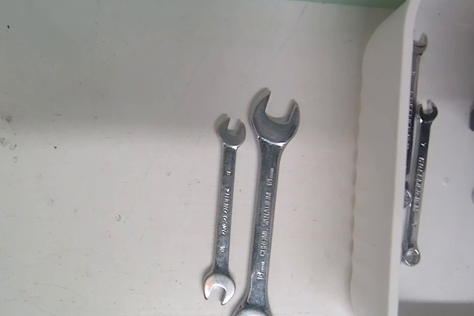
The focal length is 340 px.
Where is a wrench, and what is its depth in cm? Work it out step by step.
Location: (217, 279)
Edge pixels: (219, 287), (229, 131)
Size in pixels = √((229 - 219)² + (287 - 131)²) = 156 px
Actual size ≈ 10.4 cm
Distance from the camera = focal length · actual size / size in pixels = 340 · 10.4 / 156 = 22.7 cm
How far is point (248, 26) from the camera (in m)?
0.24
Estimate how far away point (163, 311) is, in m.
0.24
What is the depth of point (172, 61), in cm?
24.1
